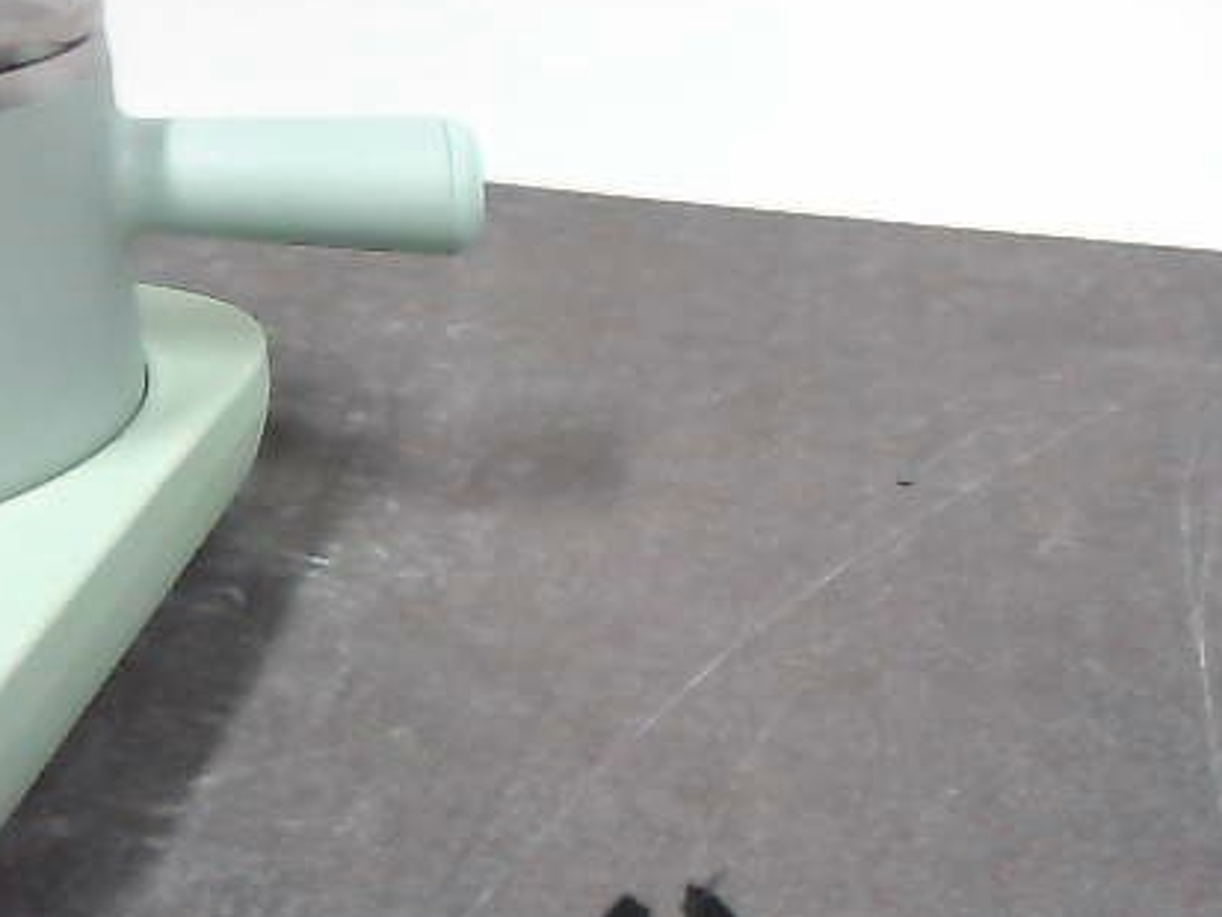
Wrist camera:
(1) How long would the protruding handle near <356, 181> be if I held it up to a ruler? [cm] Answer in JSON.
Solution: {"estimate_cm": 8.0}
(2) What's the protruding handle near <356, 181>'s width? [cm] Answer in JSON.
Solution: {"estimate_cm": 2.8}
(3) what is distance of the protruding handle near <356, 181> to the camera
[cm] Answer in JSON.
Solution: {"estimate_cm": 31.2}
